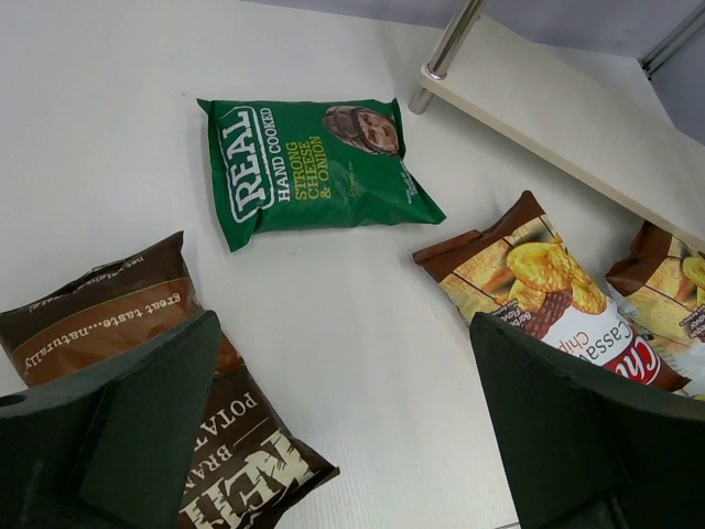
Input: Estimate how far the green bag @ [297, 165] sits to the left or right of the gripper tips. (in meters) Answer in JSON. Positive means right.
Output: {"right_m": -0.056}
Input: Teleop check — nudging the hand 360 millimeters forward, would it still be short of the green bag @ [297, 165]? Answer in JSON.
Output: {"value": false}
